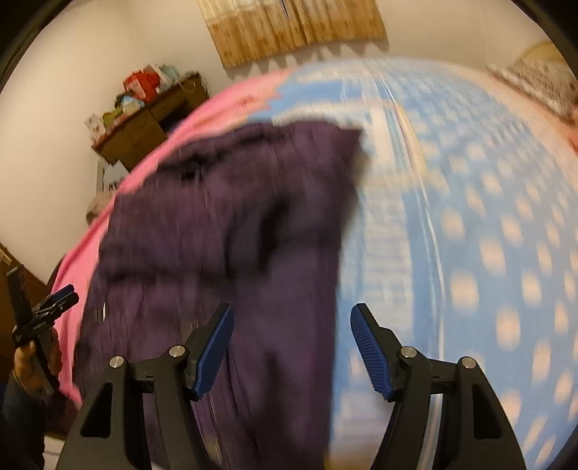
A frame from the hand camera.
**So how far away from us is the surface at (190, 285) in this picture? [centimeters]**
It's about 21.4 cm away.

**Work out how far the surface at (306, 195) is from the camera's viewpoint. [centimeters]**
Maybe 21.1 cm.

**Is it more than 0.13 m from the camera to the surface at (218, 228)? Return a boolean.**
true

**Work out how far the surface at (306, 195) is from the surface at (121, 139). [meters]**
~1.796 m

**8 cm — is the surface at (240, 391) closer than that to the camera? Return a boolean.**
false

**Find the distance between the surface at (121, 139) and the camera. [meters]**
That's 1.172 m.

